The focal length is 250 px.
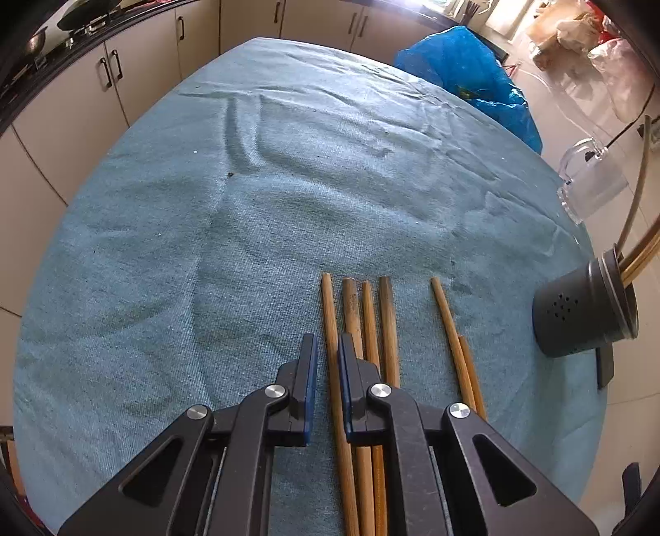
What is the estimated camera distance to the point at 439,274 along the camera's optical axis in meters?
0.163

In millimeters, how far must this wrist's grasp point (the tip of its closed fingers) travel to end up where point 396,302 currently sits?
49

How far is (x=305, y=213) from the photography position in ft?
0.516

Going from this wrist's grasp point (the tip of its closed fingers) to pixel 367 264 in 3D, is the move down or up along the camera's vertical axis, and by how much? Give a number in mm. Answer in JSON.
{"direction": "up", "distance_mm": 42}

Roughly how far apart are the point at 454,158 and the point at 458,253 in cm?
12.3

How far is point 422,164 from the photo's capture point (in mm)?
204

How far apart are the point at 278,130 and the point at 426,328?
187mm

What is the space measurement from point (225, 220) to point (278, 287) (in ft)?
0.178

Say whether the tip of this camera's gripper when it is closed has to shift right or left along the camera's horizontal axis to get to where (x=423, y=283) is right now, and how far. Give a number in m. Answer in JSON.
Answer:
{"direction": "right", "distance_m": 0.062}

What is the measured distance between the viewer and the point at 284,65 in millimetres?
234

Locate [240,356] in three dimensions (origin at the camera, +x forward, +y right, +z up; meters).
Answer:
(0.119, -0.045, -0.041)

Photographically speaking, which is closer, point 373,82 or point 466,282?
point 466,282

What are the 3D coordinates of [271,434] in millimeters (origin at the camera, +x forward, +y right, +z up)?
(65, -17, -48)

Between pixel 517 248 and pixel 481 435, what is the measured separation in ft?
0.713

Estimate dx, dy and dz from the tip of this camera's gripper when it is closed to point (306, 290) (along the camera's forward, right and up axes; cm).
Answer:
(0.9, -1.2, 2.7)

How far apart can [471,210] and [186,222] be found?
228mm

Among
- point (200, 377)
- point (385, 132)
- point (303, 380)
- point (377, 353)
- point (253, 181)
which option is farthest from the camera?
point (385, 132)

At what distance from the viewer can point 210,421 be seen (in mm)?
64

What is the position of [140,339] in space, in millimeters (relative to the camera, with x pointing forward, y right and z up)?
(108, -102, -35)

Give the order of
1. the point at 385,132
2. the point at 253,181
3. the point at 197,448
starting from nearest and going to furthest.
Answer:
the point at 197,448 < the point at 253,181 < the point at 385,132

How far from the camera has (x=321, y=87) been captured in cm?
22.4

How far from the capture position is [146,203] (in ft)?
0.443

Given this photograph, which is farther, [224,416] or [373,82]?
[373,82]

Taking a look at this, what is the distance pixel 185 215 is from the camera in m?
0.139

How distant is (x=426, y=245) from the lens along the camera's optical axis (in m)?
0.169

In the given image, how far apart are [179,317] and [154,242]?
0.168 ft

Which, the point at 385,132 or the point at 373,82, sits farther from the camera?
the point at 373,82
